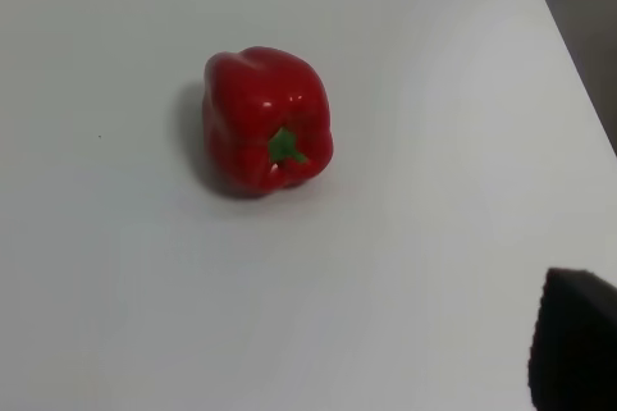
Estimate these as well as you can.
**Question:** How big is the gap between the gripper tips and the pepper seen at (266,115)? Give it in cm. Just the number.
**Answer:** 30.6

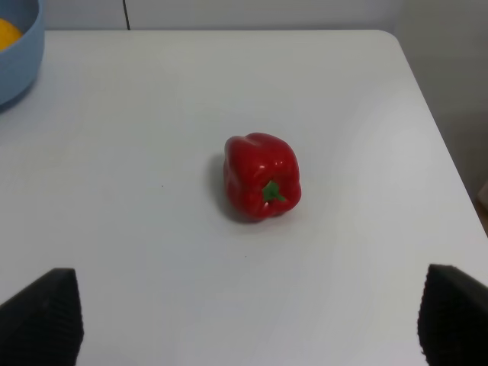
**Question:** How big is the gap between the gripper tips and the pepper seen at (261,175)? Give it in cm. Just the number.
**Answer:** 30.7

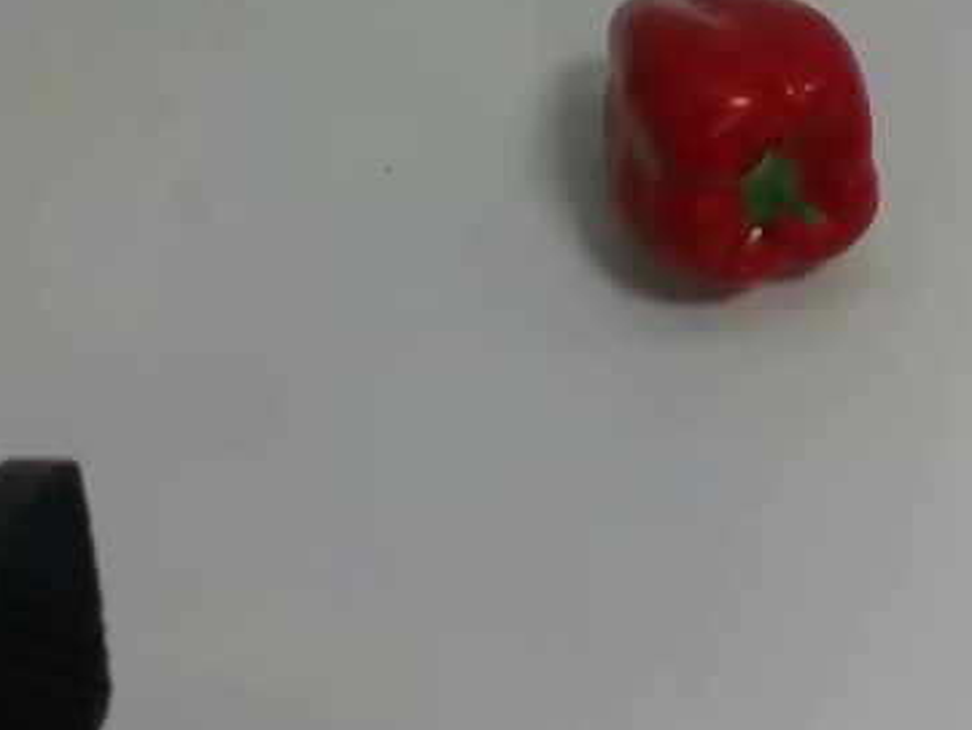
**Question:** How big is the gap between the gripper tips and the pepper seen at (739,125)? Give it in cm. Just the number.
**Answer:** 30.6

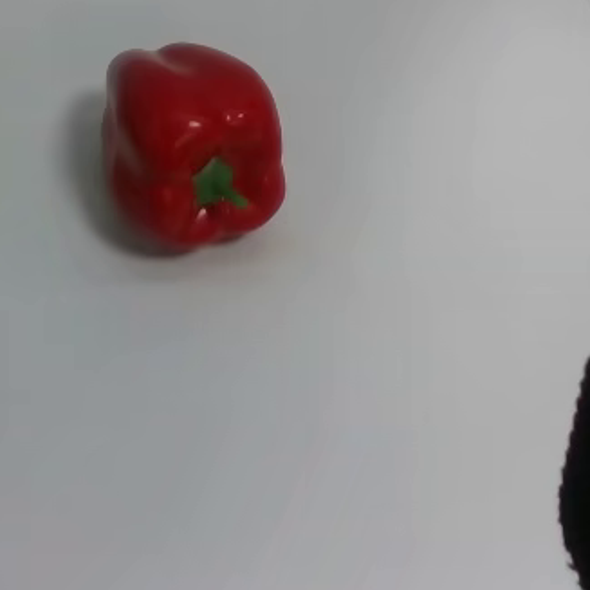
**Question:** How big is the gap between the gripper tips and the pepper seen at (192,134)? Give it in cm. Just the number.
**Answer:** 30.6

